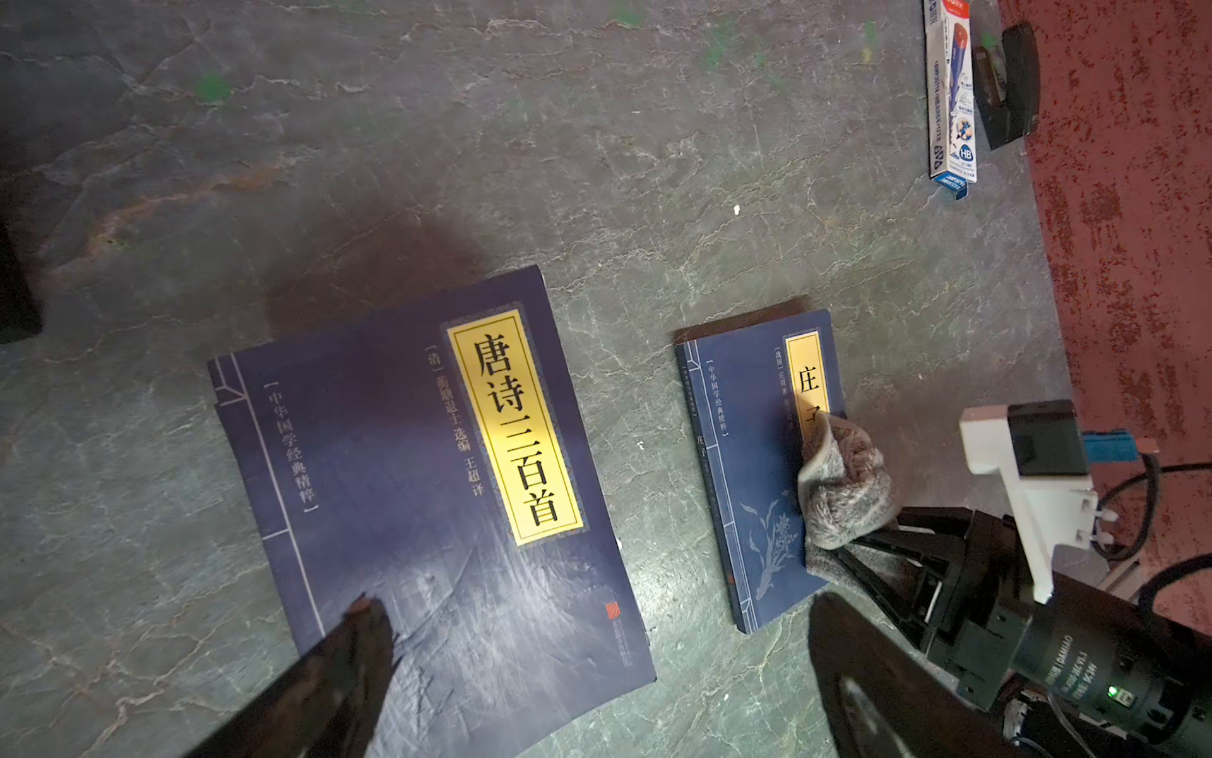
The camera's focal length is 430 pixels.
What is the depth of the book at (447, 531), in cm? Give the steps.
Real size ≈ 12.6 cm
Edge pixels: (276, 582), (600, 487)
Size in the image = √((600 - 276)² + (582 - 487)²) = 338 px
Distance from the camera = focal length · real size / size in the image = 430 · 12.6 / 338 = 16.0 cm
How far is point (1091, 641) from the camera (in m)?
0.21
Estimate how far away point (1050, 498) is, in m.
0.22
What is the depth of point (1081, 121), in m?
0.49
